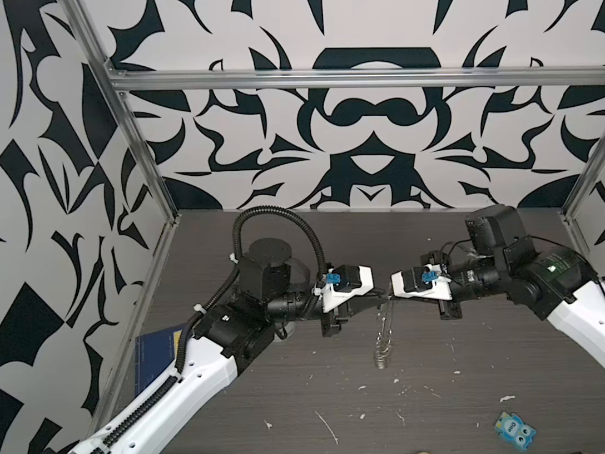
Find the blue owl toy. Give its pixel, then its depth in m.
(511, 427), 0.834 m
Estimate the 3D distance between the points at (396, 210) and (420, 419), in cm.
62.3
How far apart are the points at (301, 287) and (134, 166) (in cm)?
74.2
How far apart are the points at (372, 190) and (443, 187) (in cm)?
20.7
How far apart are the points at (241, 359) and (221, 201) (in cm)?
81.4
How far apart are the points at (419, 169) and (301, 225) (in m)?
0.735
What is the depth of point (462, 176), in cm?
118.4
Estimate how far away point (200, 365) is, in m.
0.494
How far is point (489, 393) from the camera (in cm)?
89.1
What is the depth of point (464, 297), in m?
0.602
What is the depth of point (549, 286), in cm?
48.8
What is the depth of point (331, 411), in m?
0.869
